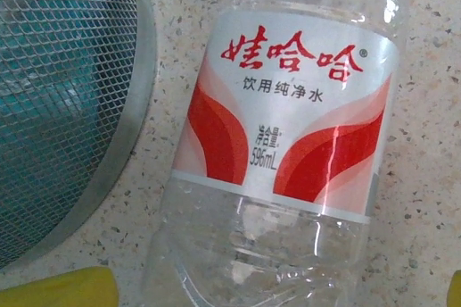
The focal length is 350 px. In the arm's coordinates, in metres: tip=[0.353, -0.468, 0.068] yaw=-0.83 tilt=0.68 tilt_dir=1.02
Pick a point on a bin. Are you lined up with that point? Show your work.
Bin: at (44, 81)
Where the gripper would land if it went straight down: (280, 288)
Gap right in the picture ≈ -0.081 m
Gap up in the picture ≈ 0.064 m
Picture right, in the arm's axes = (cos(yaw), sin(yaw)) = (cos(-0.83), sin(-0.83)) = (0.675, -0.738)
Picture up, in the arm's axes = (-sin(yaw), cos(yaw)) = (0.738, 0.675)
Move = gap right × picture right + gap up × picture up = -0.081 × (0.675, -0.738) + 0.064 × (0.738, 0.675) = (-0.007, 0.103) m
Goal = tip + move = (0.353, -0.468) + (-0.007, 0.103) = (0.346, -0.365) m
Length of the move = √((-0.007)² + 0.103²) = 0.103 m
Lined up (within 0.02 m)? 0.103 ≥ 0.02, so no
